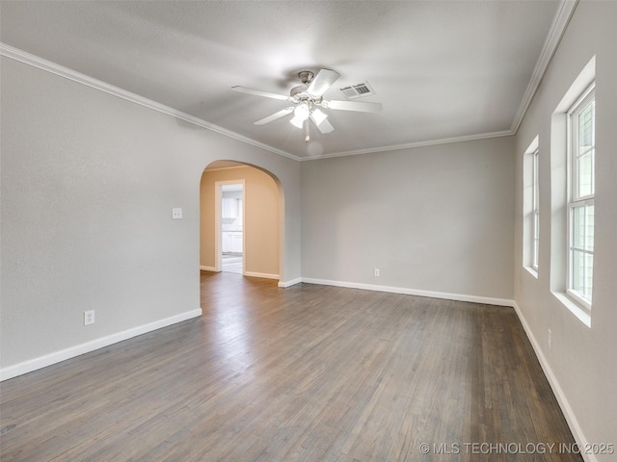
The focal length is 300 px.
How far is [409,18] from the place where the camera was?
1.92 m

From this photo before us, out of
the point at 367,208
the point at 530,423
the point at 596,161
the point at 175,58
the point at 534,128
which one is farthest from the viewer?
the point at 367,208

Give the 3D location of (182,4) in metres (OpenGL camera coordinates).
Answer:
(-0.77, 1.39, -1.83)

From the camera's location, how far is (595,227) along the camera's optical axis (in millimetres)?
1499

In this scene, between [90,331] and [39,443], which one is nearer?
[39,443]

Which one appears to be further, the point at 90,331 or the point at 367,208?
the point at 367,208

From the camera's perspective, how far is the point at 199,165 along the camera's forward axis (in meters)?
3.89

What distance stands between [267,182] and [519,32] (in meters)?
5.04

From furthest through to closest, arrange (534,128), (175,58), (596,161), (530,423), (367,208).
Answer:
1. (367,208)
2. (534,128)
3. (175,58)
4. (530,423)
5. (596,161)

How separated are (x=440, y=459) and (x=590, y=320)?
42.4 inches

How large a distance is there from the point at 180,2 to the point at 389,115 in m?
2.54

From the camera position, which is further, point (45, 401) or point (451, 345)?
point (451, 345)

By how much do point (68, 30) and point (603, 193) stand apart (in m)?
3.35

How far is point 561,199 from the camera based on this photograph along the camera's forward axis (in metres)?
2.25

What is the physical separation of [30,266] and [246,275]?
176 inches

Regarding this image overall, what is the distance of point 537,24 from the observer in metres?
1.95

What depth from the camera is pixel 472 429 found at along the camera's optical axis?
178 cm

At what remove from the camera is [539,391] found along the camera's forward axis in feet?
7.10

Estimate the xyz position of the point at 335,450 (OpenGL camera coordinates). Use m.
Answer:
(0.14, -1.19, -1.61)

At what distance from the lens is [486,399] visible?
207 centimetres

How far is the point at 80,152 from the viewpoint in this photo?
274 cm

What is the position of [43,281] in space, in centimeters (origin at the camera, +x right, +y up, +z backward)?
(-222, -42, -251)

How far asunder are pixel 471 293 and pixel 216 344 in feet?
12.3
